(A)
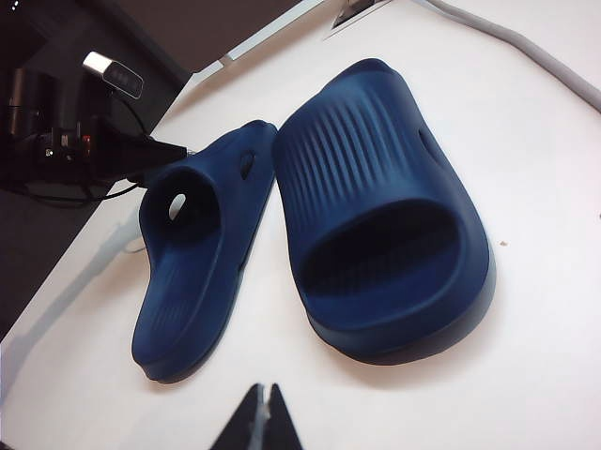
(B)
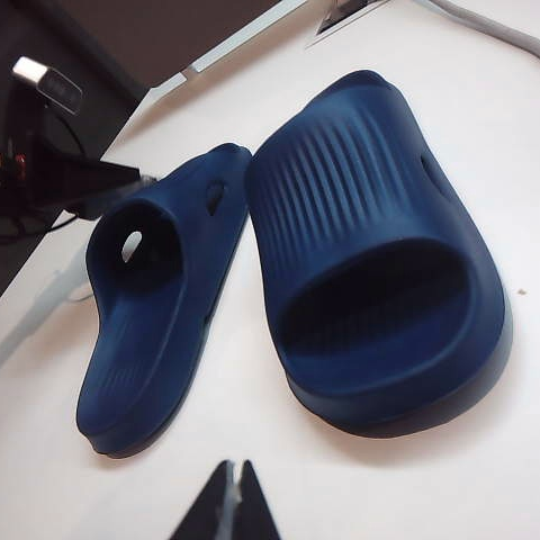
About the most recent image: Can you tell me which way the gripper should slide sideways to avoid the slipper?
right

